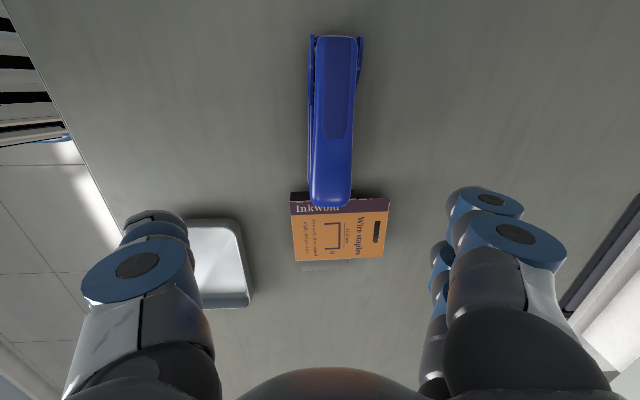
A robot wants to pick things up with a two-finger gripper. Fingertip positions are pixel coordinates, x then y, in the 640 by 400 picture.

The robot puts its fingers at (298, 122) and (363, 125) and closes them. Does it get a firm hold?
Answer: Yes

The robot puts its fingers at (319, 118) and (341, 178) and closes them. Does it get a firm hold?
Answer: No

